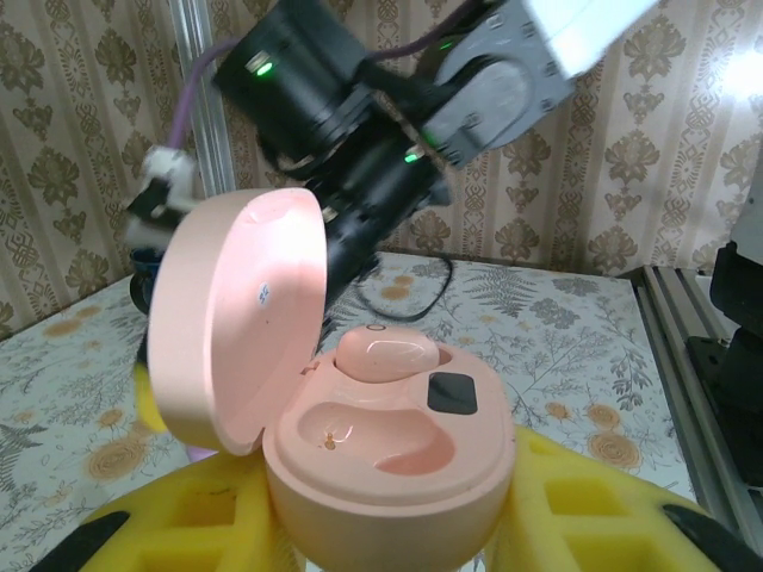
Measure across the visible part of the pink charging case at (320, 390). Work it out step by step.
Physical size ≈ 5.8 cm
Edges: (170, 244), (481, 546)
Size in the image = √((481 - 170)² + (546 - 244)²) = 434 px
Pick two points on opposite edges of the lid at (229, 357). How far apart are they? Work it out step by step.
Physical size ≈ 3.6 cm
Edges: (216, 449), (254, 192)
Size in the image = √((254 - 216)² + (449 - 192)²) = 260 px
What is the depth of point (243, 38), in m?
0.21
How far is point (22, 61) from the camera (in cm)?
53.5
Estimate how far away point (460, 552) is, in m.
0.06
